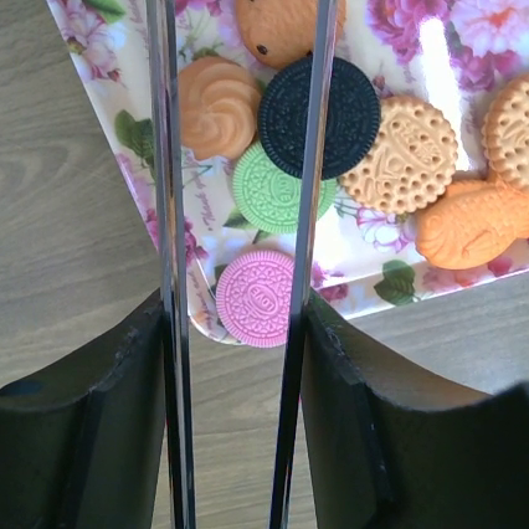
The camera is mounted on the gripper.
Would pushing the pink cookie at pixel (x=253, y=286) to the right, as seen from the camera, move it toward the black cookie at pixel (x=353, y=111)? yes
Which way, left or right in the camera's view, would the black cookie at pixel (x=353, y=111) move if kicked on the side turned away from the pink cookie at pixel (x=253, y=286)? left
